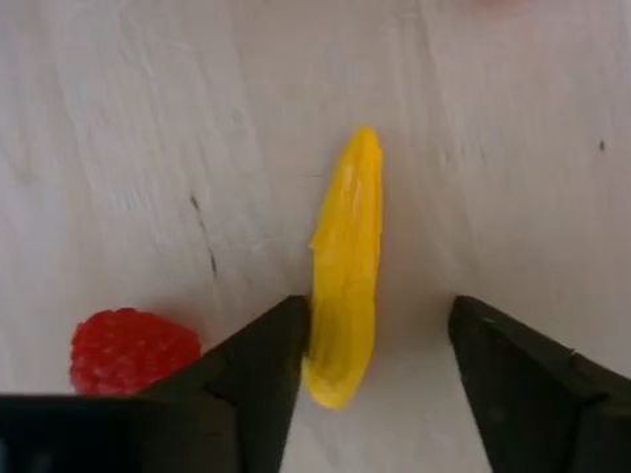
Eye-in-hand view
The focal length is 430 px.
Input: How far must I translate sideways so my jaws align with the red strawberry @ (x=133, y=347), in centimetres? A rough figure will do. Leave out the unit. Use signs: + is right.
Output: -5
